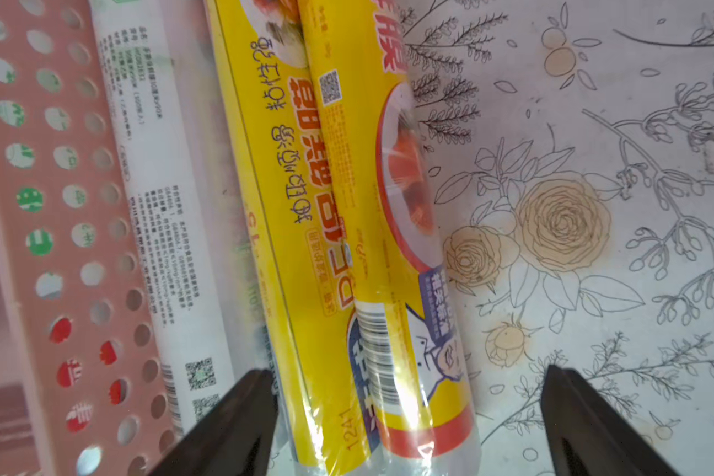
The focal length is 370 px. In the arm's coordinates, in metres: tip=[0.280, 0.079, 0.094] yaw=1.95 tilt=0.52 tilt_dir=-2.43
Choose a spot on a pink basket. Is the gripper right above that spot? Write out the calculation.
Pink basket: pixel (17, 191)
Where the gripper would land: (429, 333)
Error right in the image: about -0.136 m
Error up in the image: about 0.048 m
Image right, in the arm's axes = (cos(yaw), sin(yaw)) = (cos(1.95), sin(1.95)) = (-0.370, 0.929)
Image up, in the arm's axes = (-sin(yaw), cos(yaw)) = (-0.929, -0.370)
Move = error right * image right + error up * image up = -0.136 * (-0.370, 0.929) + 0.048 * (-0.929, -0.370) = (0.006, -0.144) m
Goal = tip + move = (0.280, 0.079) + (0.006, -0.144) = (0.286, -0.065) m
Distance to move = sqrt(0.006^2 + (-0.144)^2) = 0.144 m
Lined up (within 0.02 m)? 0.144 >= 0.02, so no
